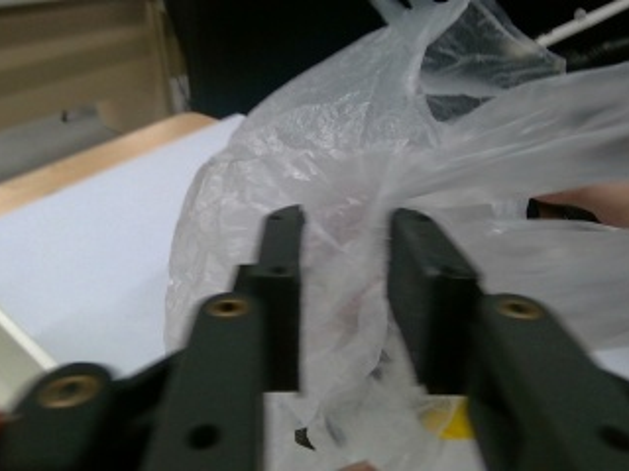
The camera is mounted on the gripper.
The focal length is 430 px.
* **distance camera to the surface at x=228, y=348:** 0.064 metres
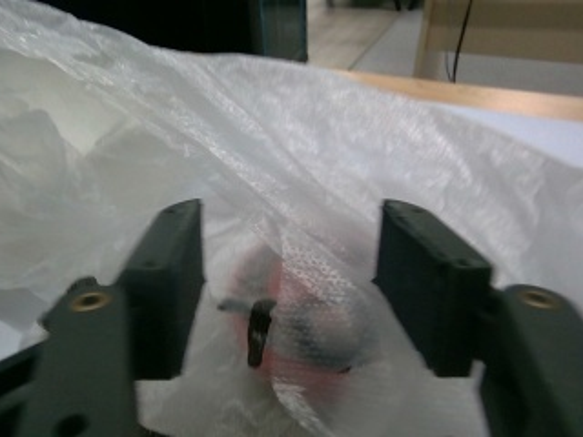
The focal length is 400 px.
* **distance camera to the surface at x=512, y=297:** 0.069 metres
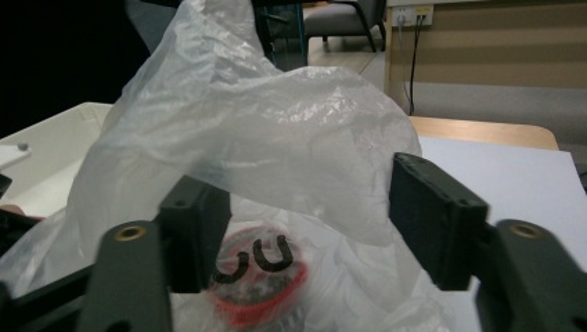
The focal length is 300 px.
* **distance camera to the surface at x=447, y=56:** 1.349 metres
